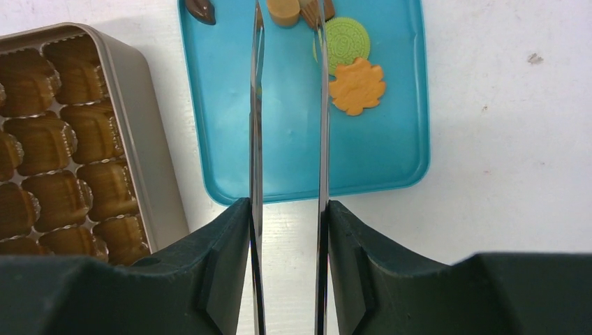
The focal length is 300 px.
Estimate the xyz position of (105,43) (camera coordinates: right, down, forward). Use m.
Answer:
(-0.125, -0.082, 0.198)

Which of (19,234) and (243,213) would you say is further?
(19,234)

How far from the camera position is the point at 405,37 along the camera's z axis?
0.24m

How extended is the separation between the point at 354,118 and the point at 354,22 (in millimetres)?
73

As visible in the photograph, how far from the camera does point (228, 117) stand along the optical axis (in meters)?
0.25

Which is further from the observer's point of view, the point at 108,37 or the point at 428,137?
the point at 428,137

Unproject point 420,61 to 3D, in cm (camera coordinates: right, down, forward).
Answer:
(10.2, -8.4, 24.2)

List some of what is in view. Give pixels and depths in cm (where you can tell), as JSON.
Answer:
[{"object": "cookies", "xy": [357, 85], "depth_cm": 22.9}, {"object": "tweezers", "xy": [255, 139]}]

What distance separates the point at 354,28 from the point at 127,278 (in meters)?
0.23

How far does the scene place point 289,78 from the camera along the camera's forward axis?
24.7 centimetres

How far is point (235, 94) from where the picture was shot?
0.25 meters

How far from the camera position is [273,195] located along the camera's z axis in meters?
0.26

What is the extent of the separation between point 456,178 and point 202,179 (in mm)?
216

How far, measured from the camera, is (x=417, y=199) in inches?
10.10

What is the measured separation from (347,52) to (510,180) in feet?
0.57

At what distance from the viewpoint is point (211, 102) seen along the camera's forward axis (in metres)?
0.25

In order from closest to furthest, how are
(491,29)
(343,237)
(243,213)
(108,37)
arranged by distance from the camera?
1. (343,237)
2. (243,213)
3. (108,37)
4. (491,29)

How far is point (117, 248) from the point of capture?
9.21 inches
